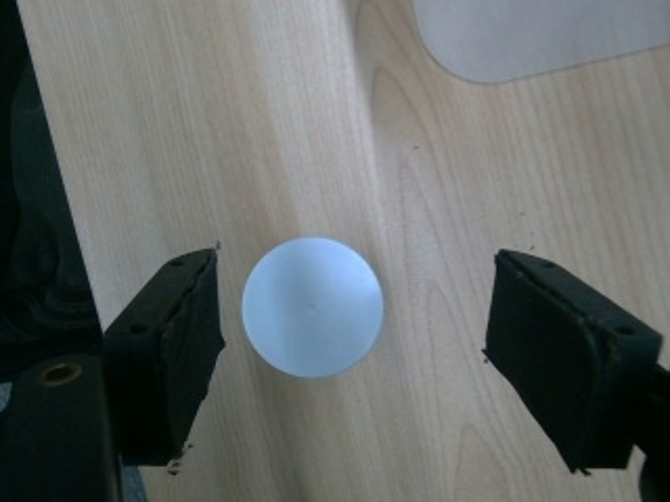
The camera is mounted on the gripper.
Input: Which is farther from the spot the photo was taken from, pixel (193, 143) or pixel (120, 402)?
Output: pixel (193, 143)
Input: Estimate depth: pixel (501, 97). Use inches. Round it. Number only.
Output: 7
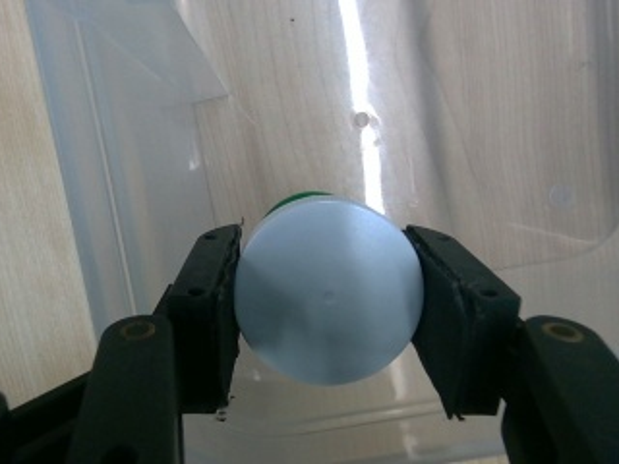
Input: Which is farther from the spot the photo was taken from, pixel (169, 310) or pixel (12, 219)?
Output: pixel (12, 219)
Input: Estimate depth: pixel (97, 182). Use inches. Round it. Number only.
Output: 7
